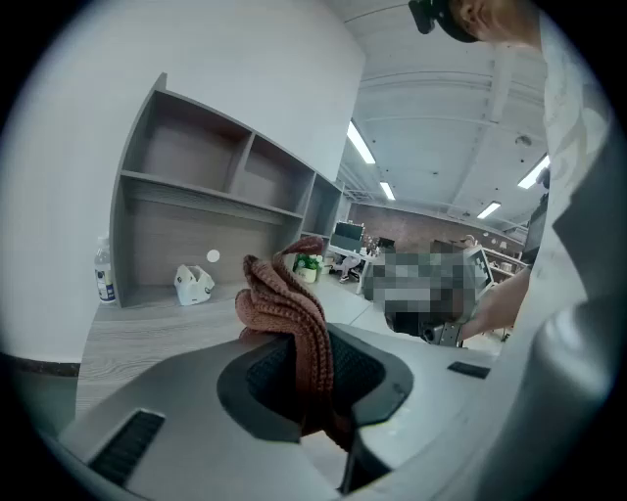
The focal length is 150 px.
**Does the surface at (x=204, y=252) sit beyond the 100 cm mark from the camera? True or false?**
False

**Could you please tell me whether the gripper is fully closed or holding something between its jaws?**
The gripper is not fully closed, as it has some fabric between its jaws.

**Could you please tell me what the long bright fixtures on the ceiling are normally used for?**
Lighting the room.

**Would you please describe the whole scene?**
This is a wide, round view of an indoor workspace, with a gripper in the foreground holding a folded brown textile. Behind it is a light desk with a grey shelving unit against a white wall, and a bottle stands at the left. Farther back, the room has bright ceiling lights and more cluttered desks, and part of a person can be seen at the right.

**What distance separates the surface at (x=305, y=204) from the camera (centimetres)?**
Its depth is about 63.4 cm.

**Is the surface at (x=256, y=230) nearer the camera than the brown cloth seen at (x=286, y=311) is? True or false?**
False

